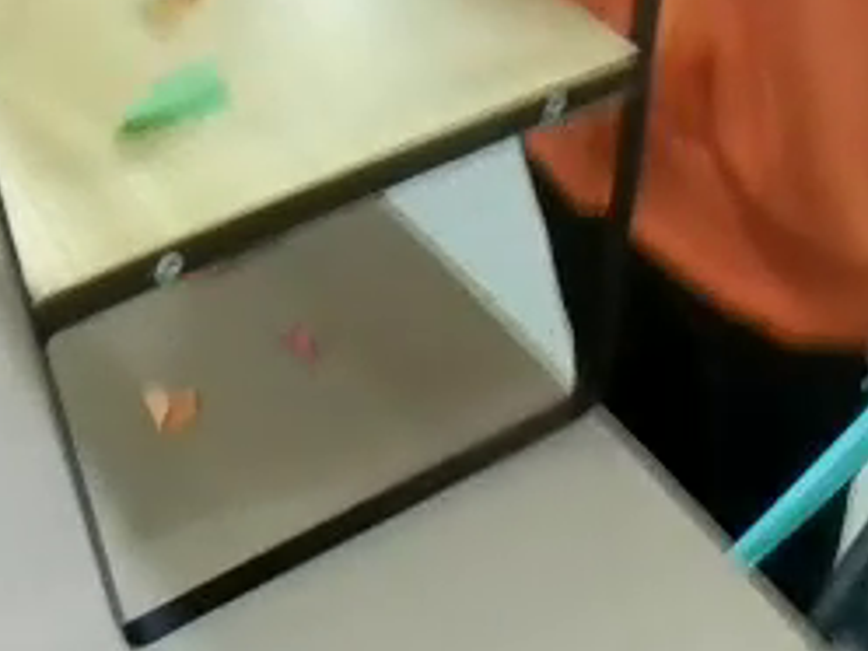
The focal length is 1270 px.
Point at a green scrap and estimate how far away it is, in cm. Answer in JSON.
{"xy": [190, 92], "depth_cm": 36.7}
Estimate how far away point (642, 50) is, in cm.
36.8
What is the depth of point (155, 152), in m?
0.351
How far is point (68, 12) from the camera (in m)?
0.407
